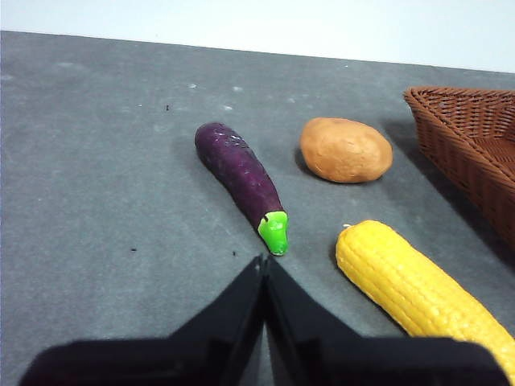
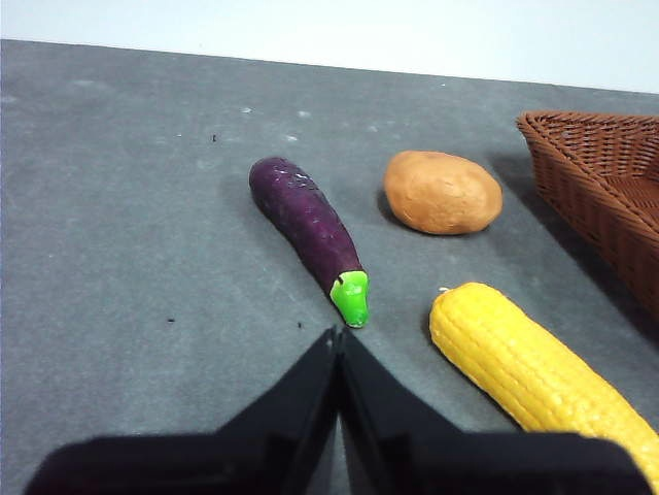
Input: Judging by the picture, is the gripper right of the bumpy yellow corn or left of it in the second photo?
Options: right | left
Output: left
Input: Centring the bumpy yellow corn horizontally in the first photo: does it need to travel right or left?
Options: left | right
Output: left
